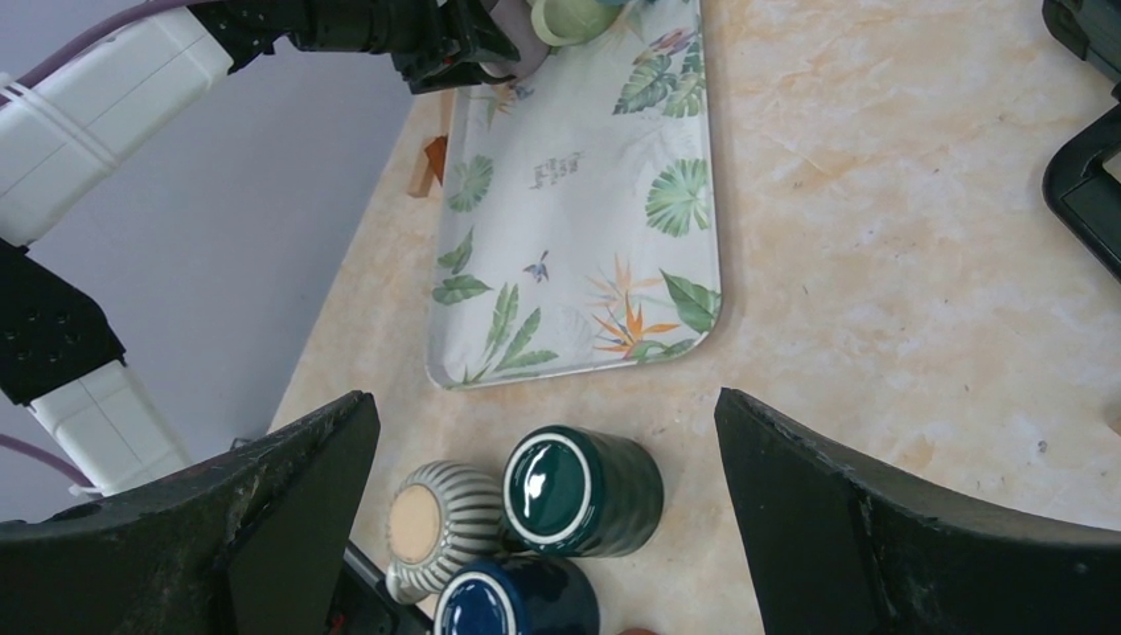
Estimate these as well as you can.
which direction does the dark teal mug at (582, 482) need to be dragged to reach the handle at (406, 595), right or left?
left
Is the leaf-printed tray at (578, 278) to the right of the handle or to the left of it, in the image?
right
If the robot picked up the handle, which way would it have to carry it in the image to reach the dark teal mug, down or up?
up
To get to the dark teal mug, does the leaf-printed tray at (578, 278) need to travel up or down in the frame?
down
Would the dark teal mug turn out narrow enough for fingers spreading to 4.6 centimeters? Return a boolean.
false
